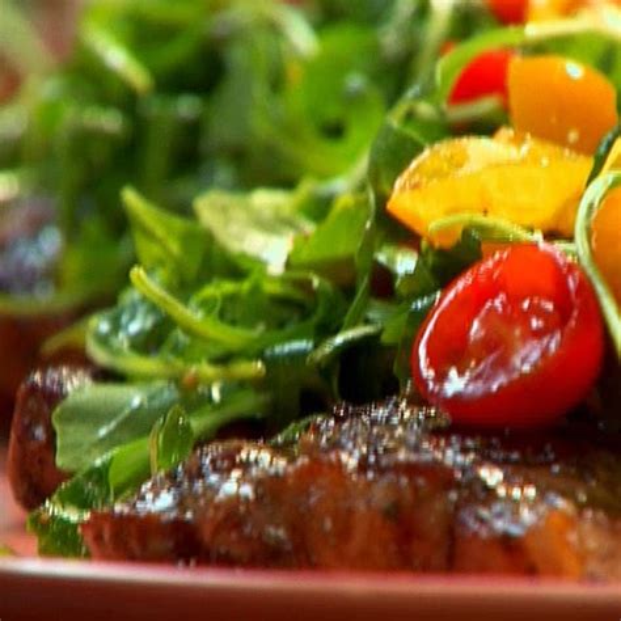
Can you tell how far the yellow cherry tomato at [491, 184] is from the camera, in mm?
286 millimetres.
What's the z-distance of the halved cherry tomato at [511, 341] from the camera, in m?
0.263 metres.
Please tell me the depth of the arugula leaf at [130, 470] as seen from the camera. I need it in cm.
29.3 centimetres.
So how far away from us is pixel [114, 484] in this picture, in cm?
29.2 centimetres.
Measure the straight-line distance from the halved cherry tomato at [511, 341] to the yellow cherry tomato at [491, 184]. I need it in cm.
3.1 centimetres.
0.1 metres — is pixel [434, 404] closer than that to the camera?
No.
